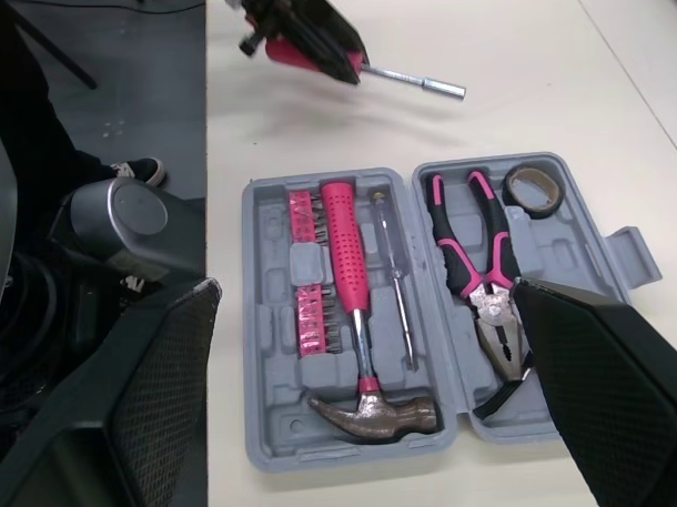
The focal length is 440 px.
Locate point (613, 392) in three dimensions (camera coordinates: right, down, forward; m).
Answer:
(0.042, 0.021, 0.066)

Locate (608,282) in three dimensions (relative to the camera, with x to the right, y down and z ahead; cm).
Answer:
(17.7, 1.9, 28.2)

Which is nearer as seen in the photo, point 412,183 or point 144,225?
point 412,183

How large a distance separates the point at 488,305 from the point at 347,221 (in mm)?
110

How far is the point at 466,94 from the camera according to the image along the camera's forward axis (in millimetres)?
383

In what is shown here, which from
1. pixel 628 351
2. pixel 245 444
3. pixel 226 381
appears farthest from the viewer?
pixel 226 381

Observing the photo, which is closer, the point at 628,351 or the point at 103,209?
the point at 628,351

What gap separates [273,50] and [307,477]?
31.1 cm

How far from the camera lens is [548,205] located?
31.1cm

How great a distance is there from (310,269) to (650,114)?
32.9 centimetres

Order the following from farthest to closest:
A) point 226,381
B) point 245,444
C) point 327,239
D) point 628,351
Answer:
1. point 327,239
2. point 226,381
3. point 245,444
4. point 628,351

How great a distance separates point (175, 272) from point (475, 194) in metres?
0.296

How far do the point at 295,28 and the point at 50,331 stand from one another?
27.9 cm

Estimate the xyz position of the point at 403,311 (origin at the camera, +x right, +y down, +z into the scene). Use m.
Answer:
(0.041, 0.037, 0.278)

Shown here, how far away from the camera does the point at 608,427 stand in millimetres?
68

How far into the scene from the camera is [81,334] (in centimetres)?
30.8

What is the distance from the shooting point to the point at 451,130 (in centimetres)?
36.4

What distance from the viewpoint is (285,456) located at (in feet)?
0.786

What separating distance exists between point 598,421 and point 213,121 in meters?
0.381

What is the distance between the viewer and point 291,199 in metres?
0.322

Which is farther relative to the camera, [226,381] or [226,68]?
[226,68]

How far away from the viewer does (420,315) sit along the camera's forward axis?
275mm

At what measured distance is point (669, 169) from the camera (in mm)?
344
